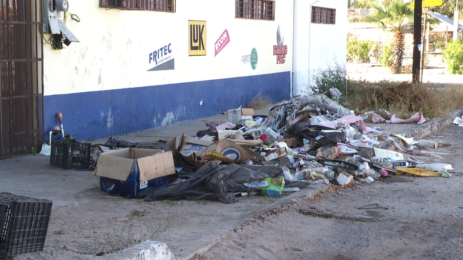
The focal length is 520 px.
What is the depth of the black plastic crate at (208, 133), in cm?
921.1
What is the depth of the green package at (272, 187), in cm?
621.9
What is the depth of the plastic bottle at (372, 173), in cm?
748.4
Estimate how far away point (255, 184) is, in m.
6.21
